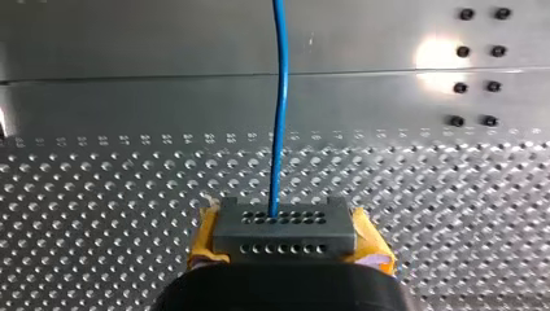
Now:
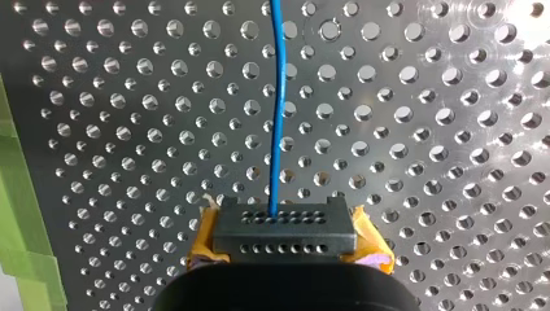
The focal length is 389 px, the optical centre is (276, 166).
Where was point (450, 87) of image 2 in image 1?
[193, 189]
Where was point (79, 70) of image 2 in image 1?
out of view
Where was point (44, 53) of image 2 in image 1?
out of view
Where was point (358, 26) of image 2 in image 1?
[142, 163]
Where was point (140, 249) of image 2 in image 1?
[33, 297]
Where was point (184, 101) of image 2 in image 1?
[54, 204]
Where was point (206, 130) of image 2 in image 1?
[68, 219]
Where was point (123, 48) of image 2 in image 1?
[15, 178]
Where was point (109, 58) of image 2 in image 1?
[7, 184]
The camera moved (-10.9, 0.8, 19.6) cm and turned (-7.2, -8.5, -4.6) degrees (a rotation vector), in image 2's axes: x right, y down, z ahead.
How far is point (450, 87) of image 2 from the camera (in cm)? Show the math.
In image 1: (193, 189)
Lens distortion: small
Without the rotation = (193, 189) rotated by (7.2, 8.5, 4.6) degrees = (252, 136)
Parallax in x = 252 - 450 = -198 px
Pixels from centre = 252 - 276 = -24 px
Depth = (focal length * move right - pixels from centre * move ahead) / parallax = (389 * (-10.9) - (-24) * 19.6) / (-198) = (-4240.1 - (-470.4)) / (-198) = -3769.7 / (-198) = 19.0 cm
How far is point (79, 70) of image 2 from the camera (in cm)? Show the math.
In image 1: out of view, so can't triangulate
Depth ~ 22.6 cm
